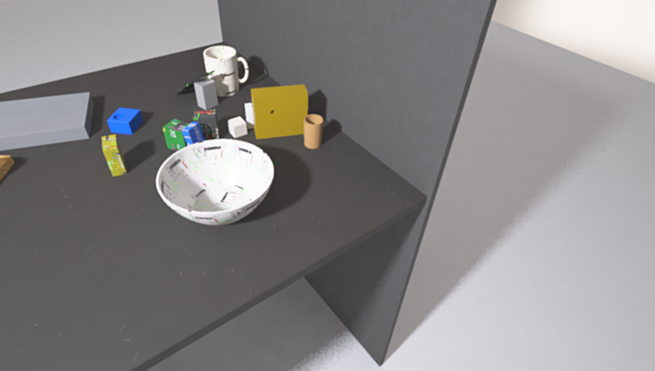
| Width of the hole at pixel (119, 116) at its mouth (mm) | 31 millimetres |
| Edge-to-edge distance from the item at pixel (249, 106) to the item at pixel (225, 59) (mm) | 179 millimetres |
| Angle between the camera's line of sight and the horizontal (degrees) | 42° |
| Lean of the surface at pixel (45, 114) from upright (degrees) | 90° |
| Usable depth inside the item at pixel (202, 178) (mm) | 96 millimetres |
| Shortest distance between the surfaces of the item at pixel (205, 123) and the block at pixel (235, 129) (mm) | 28 millimetres |
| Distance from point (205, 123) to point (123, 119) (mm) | 241 millimetres |
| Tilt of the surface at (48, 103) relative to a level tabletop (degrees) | 89° |
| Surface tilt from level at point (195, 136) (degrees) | 79° |
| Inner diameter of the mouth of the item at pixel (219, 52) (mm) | 89 millimetres |
